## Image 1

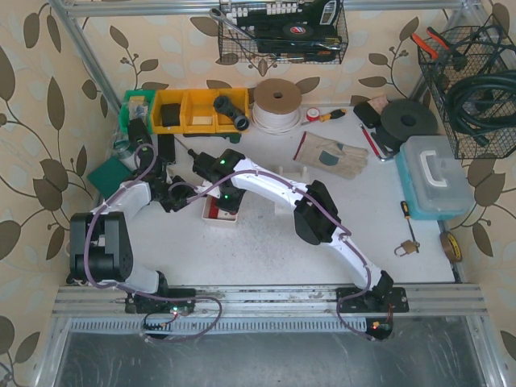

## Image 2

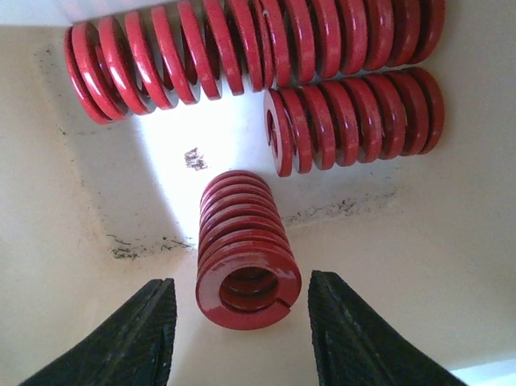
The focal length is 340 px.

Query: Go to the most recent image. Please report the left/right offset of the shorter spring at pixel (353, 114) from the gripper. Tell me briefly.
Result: 3.5 centimeters right, approximately.
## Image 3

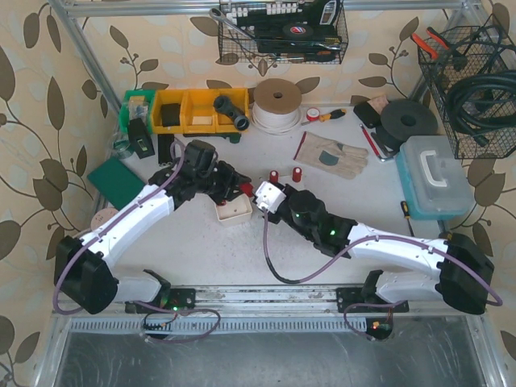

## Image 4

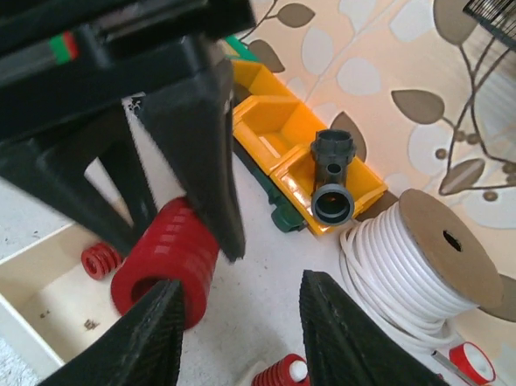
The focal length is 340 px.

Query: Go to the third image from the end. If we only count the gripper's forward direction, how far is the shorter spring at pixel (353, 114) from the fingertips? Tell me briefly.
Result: Looks like 3.0 centimeters.
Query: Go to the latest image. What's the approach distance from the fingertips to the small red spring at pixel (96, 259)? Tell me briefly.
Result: 16.1 centimeters in the pointing direction.
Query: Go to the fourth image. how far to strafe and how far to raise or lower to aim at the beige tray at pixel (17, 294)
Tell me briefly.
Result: Move 17.0 centimeters left and 12.8 centimeters down to align with the beige tray at pixel (17, 294).
